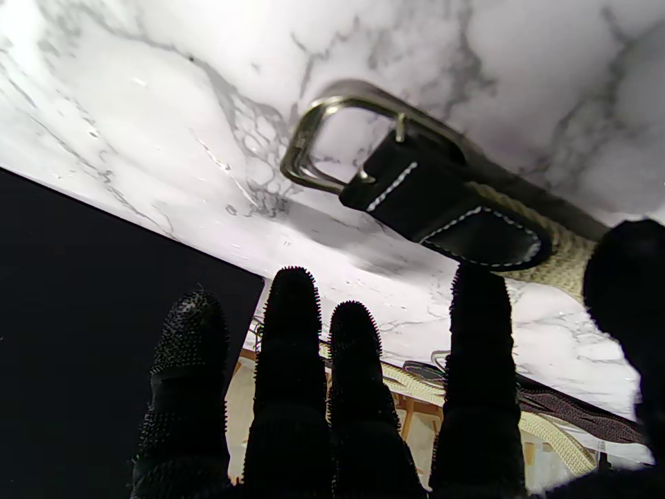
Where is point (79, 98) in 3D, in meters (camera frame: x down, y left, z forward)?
(-0.044, 0.074, 0.118)

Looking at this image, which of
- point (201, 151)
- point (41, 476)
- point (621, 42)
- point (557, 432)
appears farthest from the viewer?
point (557, 432)

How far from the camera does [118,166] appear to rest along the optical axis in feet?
0.492

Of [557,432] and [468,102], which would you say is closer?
[468,102]

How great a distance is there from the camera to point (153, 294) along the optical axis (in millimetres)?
197

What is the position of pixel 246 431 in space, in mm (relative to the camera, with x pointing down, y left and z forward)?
(291, 135, 616)

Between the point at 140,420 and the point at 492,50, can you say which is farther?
the point at 140,420

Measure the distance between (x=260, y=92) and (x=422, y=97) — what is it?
0.131 ft

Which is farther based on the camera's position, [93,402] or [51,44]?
[93,402]

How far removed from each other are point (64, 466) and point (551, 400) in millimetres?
353

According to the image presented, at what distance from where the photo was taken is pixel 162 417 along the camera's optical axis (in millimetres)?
95

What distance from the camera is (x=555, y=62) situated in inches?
2.64

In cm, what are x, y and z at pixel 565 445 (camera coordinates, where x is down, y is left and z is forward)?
(26.3, -31.2, 47.3)

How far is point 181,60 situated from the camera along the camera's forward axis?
3.68 inches

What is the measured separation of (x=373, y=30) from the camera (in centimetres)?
7.2

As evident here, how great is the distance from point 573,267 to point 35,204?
0.217 meters

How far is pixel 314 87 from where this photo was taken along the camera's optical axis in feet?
0.292

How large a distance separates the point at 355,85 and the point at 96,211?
160 millimetres

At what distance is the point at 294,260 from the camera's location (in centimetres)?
19.2

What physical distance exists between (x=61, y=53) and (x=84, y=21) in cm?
1.7

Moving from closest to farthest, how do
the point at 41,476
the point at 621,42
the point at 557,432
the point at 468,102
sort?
the point at 621,42, the point at 468,102, the point at 41,476, the point at 557,432

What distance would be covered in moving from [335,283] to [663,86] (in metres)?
0.162

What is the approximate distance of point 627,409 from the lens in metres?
0.316
